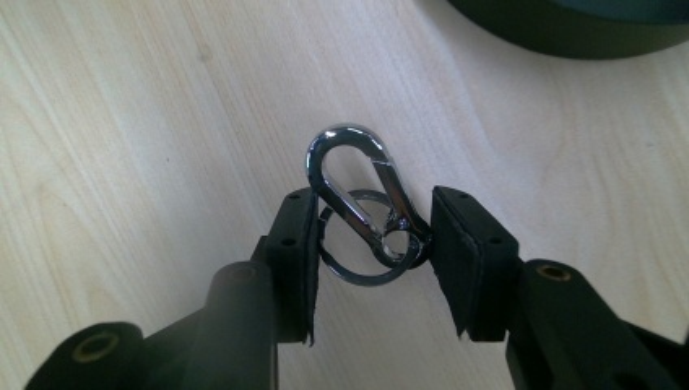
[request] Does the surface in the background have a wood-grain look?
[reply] Yes, the pale surface has a visible wood-grain pattern.
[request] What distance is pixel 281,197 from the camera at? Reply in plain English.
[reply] The camera is separated from pixel 281,197 by 13.0 centimetres.
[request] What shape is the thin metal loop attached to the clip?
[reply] It is a round ring.
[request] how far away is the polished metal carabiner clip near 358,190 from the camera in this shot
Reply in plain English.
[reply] The range from the camera to the polished metal carabiner clip near 358,190 is 11.2 centimetres.
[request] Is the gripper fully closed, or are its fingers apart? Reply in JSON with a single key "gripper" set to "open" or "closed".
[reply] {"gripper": "open"}
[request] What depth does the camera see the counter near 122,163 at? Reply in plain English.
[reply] The camera sees the counter near 122,163 at a depth of 13.3 centimetres.
